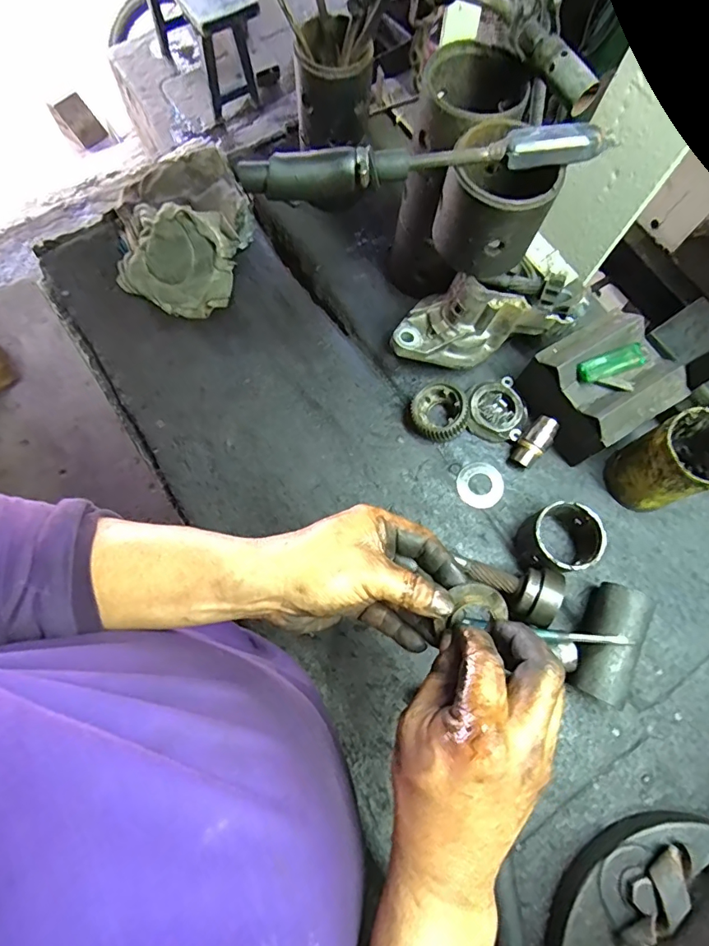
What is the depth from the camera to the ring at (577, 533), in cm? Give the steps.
Edges: (513, 538), (607, 538)
Physical size across the view: about 9.6 cm
Size in the image = 607 - 513 = 94 px
Focal length: about 470 px
Distance from the camera = focal length * physical size / size in the image = 470 * 9.6 / 94 = 48.0 cm
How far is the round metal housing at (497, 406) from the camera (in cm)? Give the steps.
Edges: (502, 379), (502, 442)
Physical size across the view: about 7.3 cm
Size in the image = 442 - 379 = 63 px
Distance from the camera = focal length * physical size / size in the image = 470 * 7.3 / 63 = 54.5 cm
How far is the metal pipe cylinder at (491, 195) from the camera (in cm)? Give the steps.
Edges: (521, 124), (445, 264)
Physical size across the view: about 13.5 cm
Size in the image = sqrt((521 - 445)^2 + (264 - 124)^2) = 159 px
Distance from the camera = focal length * physical size / size in the image = 470 * 13.5 / 159 = 39.9 cm
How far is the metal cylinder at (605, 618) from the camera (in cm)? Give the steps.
Edges: (627, 587), (592, 698)
Physical size across the view: about 11.4 cm
Size in the image = sqrt((627 - 592)^2 + (698 - 587)^2) = 116 px
Distance from the camera = focal length * physical size / size in the image = 470 * 11.4 / 116 = 46.2 cm
